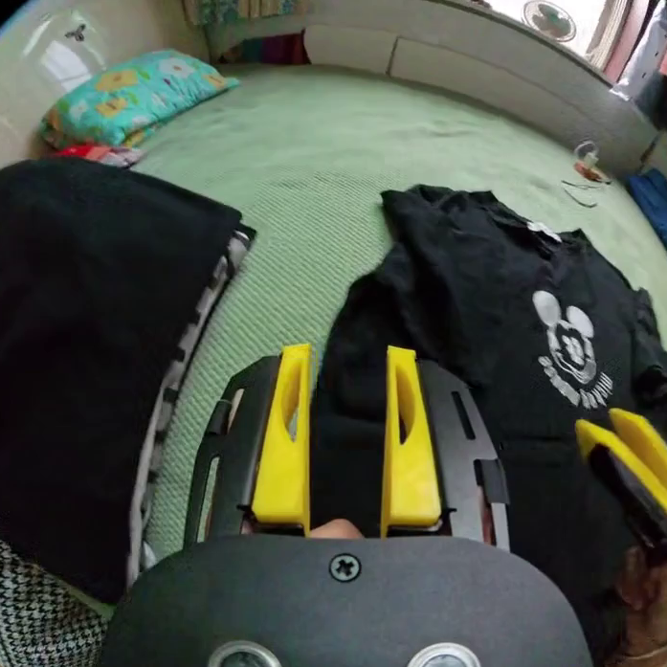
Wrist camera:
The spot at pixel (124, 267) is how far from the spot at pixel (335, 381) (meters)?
About 0.216m.

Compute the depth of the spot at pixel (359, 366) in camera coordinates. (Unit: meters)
About 0.249m.

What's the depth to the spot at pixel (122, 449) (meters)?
About 0.159m.

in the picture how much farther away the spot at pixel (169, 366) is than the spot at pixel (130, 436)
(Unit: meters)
About 0.044m.

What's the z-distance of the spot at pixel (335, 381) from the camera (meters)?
About 0.241m.

